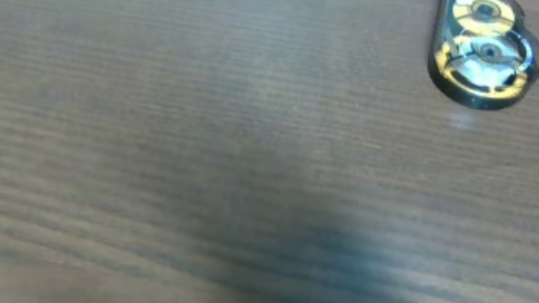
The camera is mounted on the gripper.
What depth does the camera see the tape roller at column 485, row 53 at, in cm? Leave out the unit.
22.5
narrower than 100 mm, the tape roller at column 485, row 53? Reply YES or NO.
YES
